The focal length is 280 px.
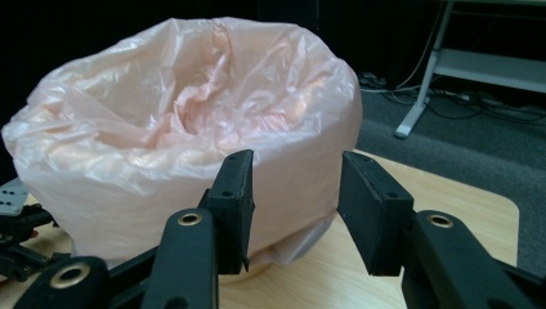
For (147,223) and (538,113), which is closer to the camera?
(147,223)

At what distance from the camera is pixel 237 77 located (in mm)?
372

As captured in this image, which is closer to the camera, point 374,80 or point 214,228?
point 214,228

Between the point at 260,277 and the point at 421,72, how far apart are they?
1849 mm

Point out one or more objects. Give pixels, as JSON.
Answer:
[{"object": "bin", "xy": [187, 135]}]

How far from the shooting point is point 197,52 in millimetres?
360

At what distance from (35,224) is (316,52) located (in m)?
0.482

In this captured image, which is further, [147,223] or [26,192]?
[26,192]

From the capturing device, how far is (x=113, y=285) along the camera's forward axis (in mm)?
60

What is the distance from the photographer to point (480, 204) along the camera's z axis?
17.10 inches

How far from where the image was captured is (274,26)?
0.330m

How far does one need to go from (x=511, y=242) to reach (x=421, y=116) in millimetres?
1475

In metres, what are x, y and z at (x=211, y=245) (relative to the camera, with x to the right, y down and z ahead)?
(-0.013, 0.020, 0.061)

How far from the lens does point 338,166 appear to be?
0.692 feet

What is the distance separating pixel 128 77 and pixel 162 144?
0.116 m

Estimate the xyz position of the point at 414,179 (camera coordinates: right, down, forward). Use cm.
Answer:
(24.7, 4.4, 48.7)

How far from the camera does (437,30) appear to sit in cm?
154.3

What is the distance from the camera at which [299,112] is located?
20.3 cm
